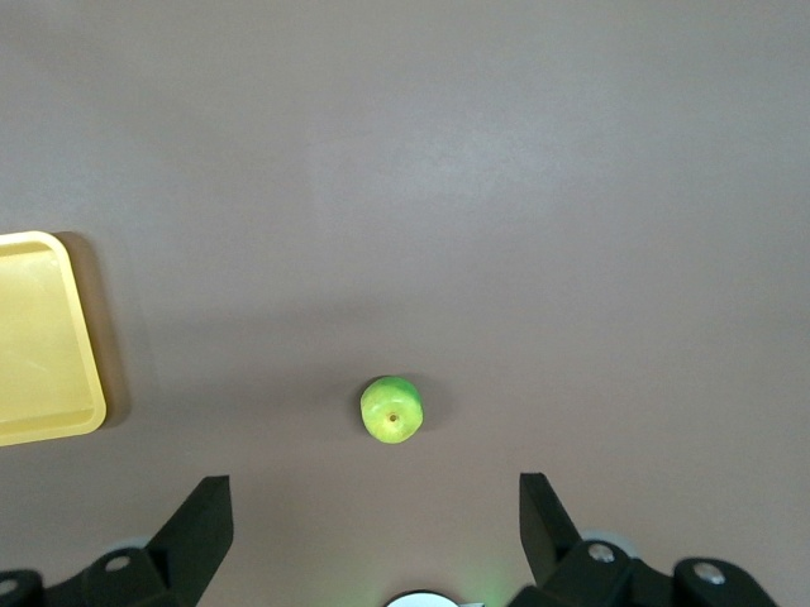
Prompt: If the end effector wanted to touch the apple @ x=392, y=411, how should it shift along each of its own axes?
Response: Left 0.3 centimeters; down 12.0 centimeters; forward 42.6 centimeters.

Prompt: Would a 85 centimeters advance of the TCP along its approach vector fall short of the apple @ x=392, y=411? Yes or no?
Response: No.

